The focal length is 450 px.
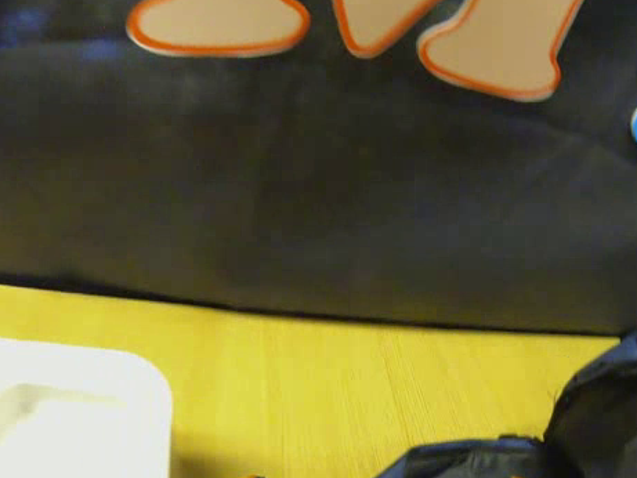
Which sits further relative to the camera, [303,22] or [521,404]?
[521,404]

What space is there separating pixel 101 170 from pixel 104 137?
0.108ft

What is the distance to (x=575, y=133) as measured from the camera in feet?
1.165

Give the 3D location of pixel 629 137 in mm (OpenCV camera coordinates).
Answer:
(302, -132, 356)

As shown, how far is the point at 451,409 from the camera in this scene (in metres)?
0.421

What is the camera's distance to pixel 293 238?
40.5cm

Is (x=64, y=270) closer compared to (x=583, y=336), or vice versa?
(x=64, y=270)

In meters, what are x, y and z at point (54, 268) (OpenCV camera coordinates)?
(-0.266, 0.021, 0.387)

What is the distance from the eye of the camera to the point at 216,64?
297 millimetres

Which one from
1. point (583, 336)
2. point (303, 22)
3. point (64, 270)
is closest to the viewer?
point (303, 22)

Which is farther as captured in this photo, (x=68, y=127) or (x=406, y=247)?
(x=406, y=247)

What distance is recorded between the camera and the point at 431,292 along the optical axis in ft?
1.541

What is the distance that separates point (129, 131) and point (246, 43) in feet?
0.381

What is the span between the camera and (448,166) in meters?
0.373

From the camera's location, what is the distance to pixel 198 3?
262mm

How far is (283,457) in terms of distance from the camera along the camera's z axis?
0.338 metres

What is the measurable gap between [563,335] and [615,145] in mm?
346

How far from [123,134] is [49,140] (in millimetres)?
69

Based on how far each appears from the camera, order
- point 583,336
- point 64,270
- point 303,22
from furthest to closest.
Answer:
point 583,336, point 64,270, point 303,22

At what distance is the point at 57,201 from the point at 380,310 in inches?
14.04

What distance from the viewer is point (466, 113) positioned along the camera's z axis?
0.341 m

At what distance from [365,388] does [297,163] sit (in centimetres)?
26.1

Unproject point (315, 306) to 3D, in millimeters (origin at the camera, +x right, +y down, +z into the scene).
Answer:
(-4, 80, 464)
